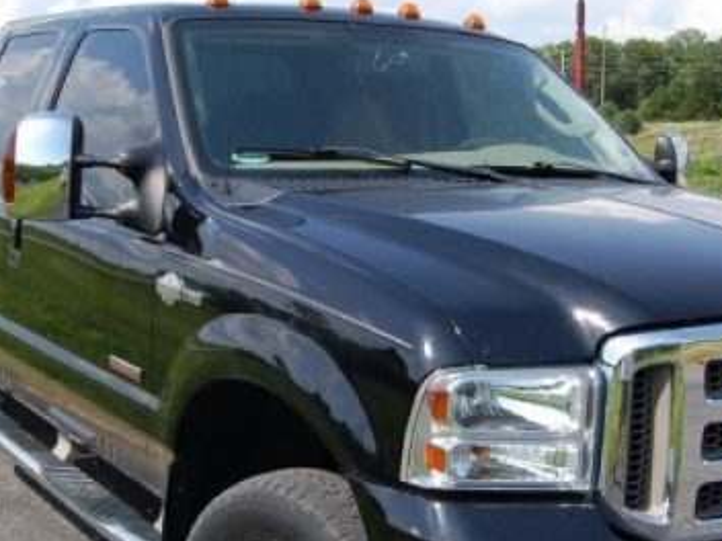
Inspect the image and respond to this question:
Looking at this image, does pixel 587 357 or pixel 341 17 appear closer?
pixel 587 357

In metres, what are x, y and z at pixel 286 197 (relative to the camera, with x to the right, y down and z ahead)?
(-0.21, -0.20, 3.51)

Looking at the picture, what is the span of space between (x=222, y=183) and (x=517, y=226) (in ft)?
3.01

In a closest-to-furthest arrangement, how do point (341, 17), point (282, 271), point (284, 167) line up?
point (282, 271) → point (284, 167) → point (341, 17)

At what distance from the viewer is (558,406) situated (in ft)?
8.69

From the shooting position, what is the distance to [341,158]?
387 centimetres

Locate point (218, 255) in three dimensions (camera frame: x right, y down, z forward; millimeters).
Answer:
(-379, -41, 3388)

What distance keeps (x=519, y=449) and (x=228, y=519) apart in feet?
2.77

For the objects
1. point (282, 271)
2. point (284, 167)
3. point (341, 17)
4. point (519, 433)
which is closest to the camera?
point (519, 433)

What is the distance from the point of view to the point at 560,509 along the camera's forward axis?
8.61 ft

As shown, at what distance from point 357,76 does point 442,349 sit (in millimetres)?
1792

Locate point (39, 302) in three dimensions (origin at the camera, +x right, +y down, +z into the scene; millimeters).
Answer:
(-1134, 112, 4505)

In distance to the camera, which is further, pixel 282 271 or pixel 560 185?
pixel 560 185

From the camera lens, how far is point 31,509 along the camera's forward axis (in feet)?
17.7

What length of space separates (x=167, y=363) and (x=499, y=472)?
1251mm

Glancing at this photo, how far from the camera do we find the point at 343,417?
2821 mm

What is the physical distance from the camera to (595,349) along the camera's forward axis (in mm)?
2654

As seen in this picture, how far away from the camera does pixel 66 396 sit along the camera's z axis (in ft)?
14.2

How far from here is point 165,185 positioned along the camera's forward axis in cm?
369

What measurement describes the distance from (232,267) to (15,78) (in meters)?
2.39

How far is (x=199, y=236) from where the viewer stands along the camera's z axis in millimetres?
3498

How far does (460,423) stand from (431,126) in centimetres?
179

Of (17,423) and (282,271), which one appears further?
(17,423)
